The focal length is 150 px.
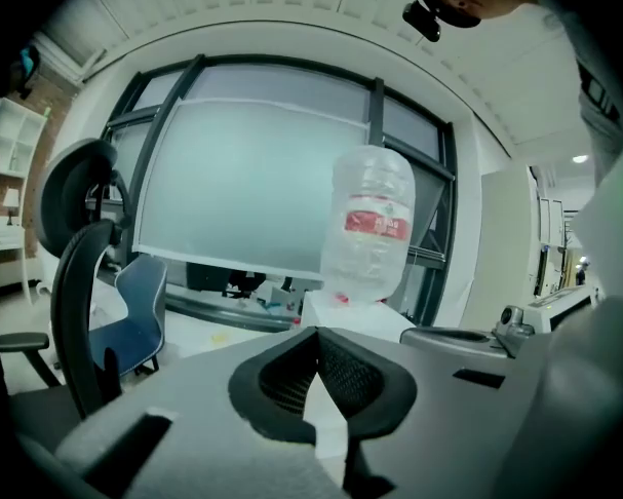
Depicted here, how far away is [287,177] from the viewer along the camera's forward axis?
38.00 inches

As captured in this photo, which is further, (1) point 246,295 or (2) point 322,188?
(1) point 246,295

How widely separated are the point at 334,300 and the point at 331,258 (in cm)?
12.0

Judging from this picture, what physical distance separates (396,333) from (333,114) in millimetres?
1414

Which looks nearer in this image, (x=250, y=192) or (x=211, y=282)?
(x=250, y=192)

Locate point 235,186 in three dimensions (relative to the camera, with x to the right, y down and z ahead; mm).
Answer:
(-498, -414, 919)

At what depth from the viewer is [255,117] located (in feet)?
2.926

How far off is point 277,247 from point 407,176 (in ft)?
2.692

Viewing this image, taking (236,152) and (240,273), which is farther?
(240,273)

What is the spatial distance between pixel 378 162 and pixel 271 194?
756 millimetres

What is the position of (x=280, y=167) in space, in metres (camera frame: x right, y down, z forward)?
(-0.206, -0.543, 0.953)

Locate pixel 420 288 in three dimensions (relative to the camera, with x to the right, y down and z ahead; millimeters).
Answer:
(1103, 391, 1352)

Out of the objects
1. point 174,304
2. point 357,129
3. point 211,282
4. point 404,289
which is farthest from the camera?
point 404,289

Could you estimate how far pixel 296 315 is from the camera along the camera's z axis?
1208 mm

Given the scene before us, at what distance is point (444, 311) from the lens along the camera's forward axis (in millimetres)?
1053

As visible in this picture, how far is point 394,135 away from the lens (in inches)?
41.31

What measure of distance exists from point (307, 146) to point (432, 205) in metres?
1.191

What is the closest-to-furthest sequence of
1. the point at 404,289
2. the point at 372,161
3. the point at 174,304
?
the point at 372,161
the point at 174,304
the point at 404,289

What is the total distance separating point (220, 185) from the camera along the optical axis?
2.960ft

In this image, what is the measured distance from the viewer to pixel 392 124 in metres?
1.042

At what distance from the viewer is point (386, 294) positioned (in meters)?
0.441

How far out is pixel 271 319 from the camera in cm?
104.0

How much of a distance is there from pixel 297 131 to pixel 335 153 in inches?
12.34
